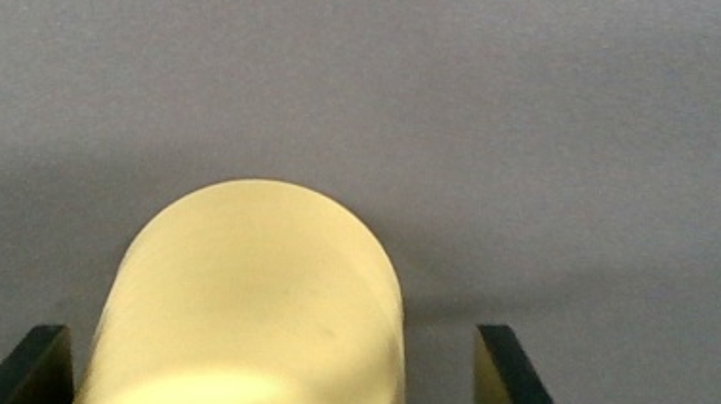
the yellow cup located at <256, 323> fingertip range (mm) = 44
